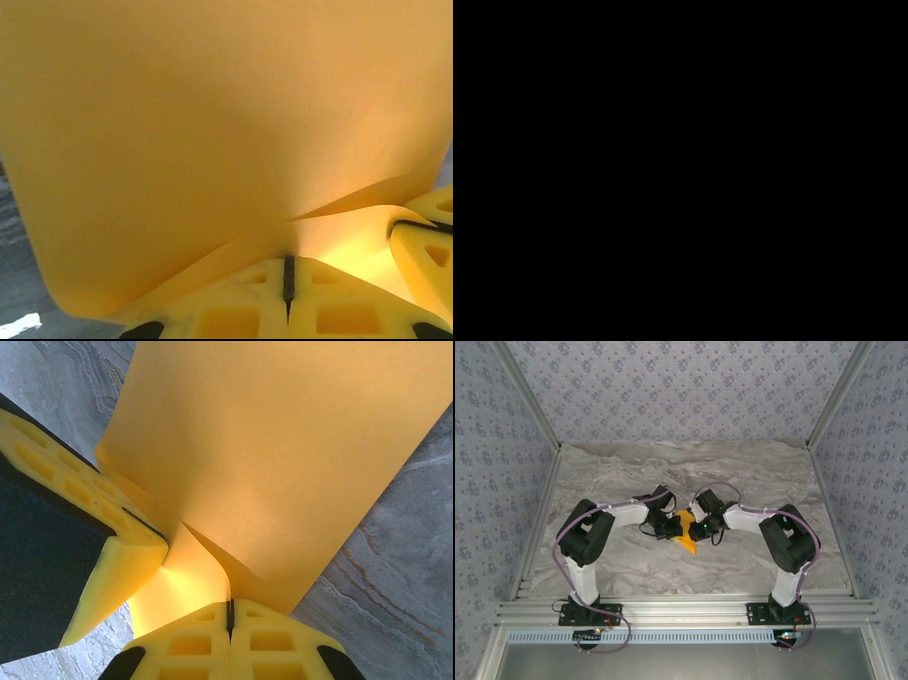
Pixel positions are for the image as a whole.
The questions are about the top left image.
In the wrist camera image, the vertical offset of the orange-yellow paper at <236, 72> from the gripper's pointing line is 0.053 metres up.
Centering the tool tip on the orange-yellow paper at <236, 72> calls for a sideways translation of 0.008 metres left.
